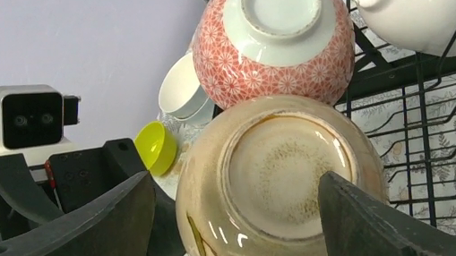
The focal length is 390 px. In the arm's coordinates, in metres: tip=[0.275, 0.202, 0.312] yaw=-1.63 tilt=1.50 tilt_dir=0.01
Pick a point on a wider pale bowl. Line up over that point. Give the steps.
Wider pale bowl: at (261, 155)
Going straight down, the gripper lands at: (278, 201)
Gap right in the image ~ -0.004 m
Gap up in the image ~ 0.022 m
Image right, in the arm's axes = (cos(yaw), sin(yaw)) = (cos(-1.63), sin(-1.63)) = (-0.059, -0.998)
Image up, in the arm's axes = (-sin(yaw), cos(yaw)) = (0.998, -0.059)
Move = gap right * image right + gap up * image up = -0.004 * (-0.059, -0.998) + 0.022 * (0.998, -0.059) = (0.022, 0.003) m
Target = tip + move = (0.275, 0.202) + (0.022, 0.003) = (0.297, 0.205) m
Length of the move = sqrt(0.022**2 + 0.003**2) = 0.022 m
Lined up before the move (within 0.02 m)? 0.022 >= 0.02, so no
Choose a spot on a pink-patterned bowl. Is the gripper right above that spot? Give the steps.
Pink-patterned bowl: at (274, 43)
Going straight down, the gripper lands at: (278, 201)
Gap right in the image ~ 0.000 m
Gap up in the image ~ 0.100 m
Image right, in the arm's axes = (cos(yaw), sin(yaw)) = (cos(-1.63), sin(-1.63)) = (-0.059, -0.998)
Image up, in the arm's axes = (-sin(yaw), cos(yaw)) = (0.998, -0.059)
Move = gap right * image right + gap up * image up = 0.000 * (-0.059, -0.998) + 0.100 * (0.998, -0.059) = (0.100, -0.006) m
Target = tip + move = (0.275, 0.202) + (0.100, -0.006) = (0.375, 0.196) m
Length of the move = sqrt(0.100**2 + (-0.006)**2) = 0.100 m
Lined up (within 0.02 m)? 0.100 >= 0.02, so no
